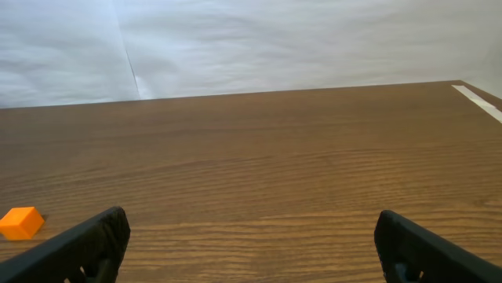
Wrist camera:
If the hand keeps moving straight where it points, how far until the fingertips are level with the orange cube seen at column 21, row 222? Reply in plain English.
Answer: The remaining forward travel before the fingers are even with the orange cube seen at column 21, row 222 is 0.135 metres.
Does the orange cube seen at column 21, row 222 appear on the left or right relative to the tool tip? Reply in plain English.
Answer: The lateral correction needed for the orange cube seen at column 21, row 222 is to the left.
